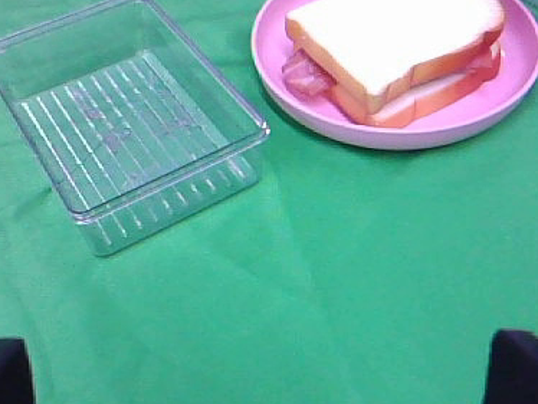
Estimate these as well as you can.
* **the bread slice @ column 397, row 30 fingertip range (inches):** 16.3
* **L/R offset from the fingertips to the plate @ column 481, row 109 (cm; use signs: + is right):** +16.5
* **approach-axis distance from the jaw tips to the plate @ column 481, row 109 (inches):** 15.3
